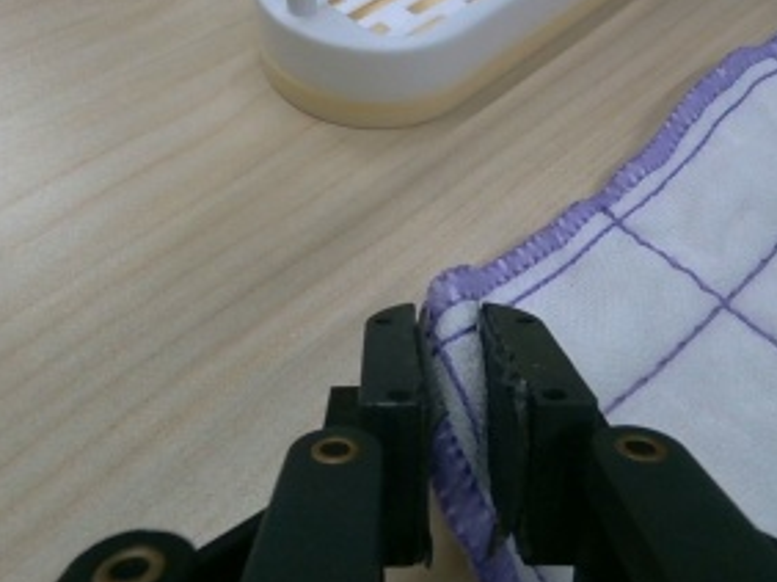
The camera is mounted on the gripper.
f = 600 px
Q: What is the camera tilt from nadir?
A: 32°.
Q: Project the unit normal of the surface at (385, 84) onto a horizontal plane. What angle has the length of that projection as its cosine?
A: 1°.
